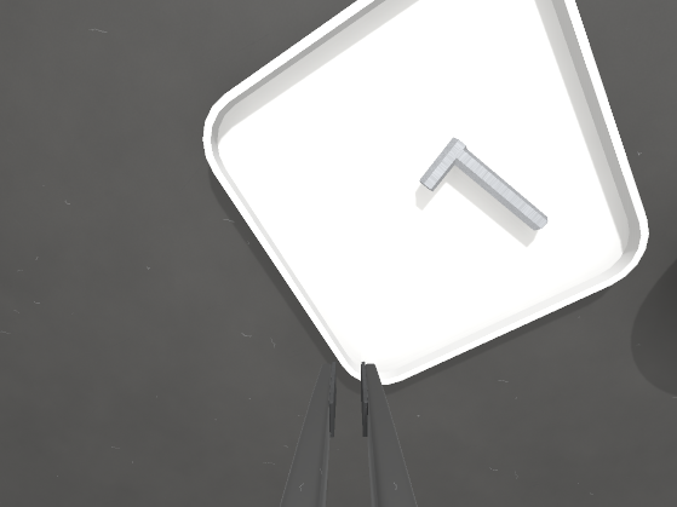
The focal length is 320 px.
gap fingertips the hex key (meters):
0.11
point 620,176 from fingertips, gripper axes (meters; count left and up and forward as positive):
(-0.13, +0.06, +0.07)
required lateral move for the tray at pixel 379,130:
right
the tray range from camera (meters):
0.16
point 653,397 lateral offset from jaws (meters; positive means left):
-0.19
remaining stroke from the fingertips to point 247,199 (meters):
0.08
gripper advance needed to reach point 653,397 (meters):
0.07
jaw alignment to point 247,199 (meters; use signs: + is left and up):
(+0.05, +0.05)
